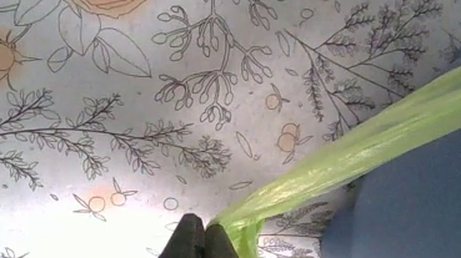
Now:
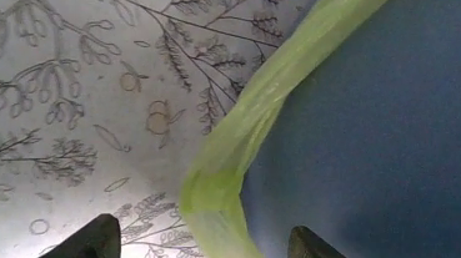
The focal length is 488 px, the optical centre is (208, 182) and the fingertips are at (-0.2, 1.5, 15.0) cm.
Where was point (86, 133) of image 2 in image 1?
[228, 137]
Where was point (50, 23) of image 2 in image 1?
[224, 40]
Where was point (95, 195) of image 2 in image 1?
[221, 189]
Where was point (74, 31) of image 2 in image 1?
[240, 51]
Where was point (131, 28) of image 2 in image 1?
[286, 57]
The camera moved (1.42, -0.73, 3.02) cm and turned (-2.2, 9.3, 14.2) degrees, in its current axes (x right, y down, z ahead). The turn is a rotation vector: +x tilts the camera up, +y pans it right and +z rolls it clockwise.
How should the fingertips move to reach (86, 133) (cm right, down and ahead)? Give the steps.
Match in image 1: (228, 137)
Lens distortion: small
Without the rotation = (228, 137) rotated by (2.2, -9.3, -14.2) degrees = (135, 124)
Disparity in x = 135 − 86 = 49 px
Pixels from centre = 135 − 208 = -73 px
Depth = (focal length × move right − pixels from centre × move ahead) / disparity = (488 × 1.42 − (-73) × 3.02) / 49 = (692.96 − (-220.46)) / 49 = 913.42 / 49 = 18.6 cm
Right of the camera = (x − centre x) × depth / focal length = (86 − 208) × 18.6 / 488 = -4.7 cm
Down from the camera = (y − centre y) × depth / focal length = (133 − 182) × 18.6 / 488 = -1.9 cm
From the fingertips = (right, down, depth) − fingertips = (-4.7, -1.9, 18.6) − (-0.2, 1.5, 15.0) = (-4.5, -3.4, 3.6) cm
Would the fingertips close on that exact spot? no
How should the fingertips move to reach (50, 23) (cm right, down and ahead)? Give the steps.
Match in image 1: (224, 40)
Lens distortion: small
Without the rotation = (224, 40) rotated by (2.2, -9.3, -14.2) degrees = (106, 28)
Disparity in x = 106 − 50 = 56 px
Pixels from centre = 106 − 208 = -102 px
Depth = (focal length × move right − pixels from centre × move ahead) / disparity = (488 × 1.42 − (-102) × 3.02) / 56 = (692.96 − (-308.04)) / 56 = 1001 / 56 = 17.9 cm
Right of the camera = (x − centre x) × depth / focal length = (50 − 208) × 17.9 / 488 = -5.8 cm
Down from the camera = (y − centre y) × depth / focal length = (23 − 182) × 17.9 / 488 = -5.8 cm
From the fingertips = (right, down, depth) − fingertips = (-5.8, -5.8, 17.9) − (-0.2, 1.5, 15.0) = (-5.6, -7.3, 2.9) cm
Would the fingertips close on that exact spot? no
